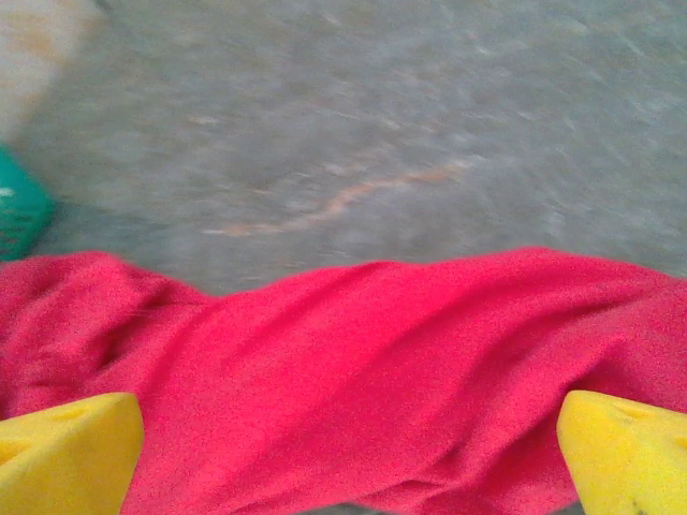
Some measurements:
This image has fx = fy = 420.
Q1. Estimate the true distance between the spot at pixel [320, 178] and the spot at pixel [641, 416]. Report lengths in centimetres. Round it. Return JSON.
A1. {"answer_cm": 23}

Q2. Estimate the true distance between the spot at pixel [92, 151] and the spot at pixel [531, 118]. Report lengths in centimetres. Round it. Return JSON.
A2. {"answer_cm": 39}

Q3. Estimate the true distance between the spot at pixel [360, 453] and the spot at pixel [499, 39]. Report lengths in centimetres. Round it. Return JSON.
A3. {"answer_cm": 27}

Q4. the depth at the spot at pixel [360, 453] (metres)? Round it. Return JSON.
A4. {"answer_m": 0.18}

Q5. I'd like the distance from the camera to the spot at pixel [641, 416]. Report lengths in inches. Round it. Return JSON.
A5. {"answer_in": 3}

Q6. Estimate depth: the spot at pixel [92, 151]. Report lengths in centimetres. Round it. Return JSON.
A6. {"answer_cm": 40}

